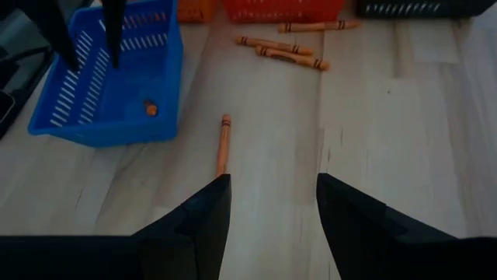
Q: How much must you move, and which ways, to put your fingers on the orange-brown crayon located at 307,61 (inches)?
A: right: 1.9, up: 1.6 and forward: 7.1
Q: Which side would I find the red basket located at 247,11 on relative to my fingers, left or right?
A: left
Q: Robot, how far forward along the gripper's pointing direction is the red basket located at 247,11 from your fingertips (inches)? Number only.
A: 9.0
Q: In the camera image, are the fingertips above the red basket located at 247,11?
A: no
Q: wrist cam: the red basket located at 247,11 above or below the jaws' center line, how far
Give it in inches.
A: up: 3.7
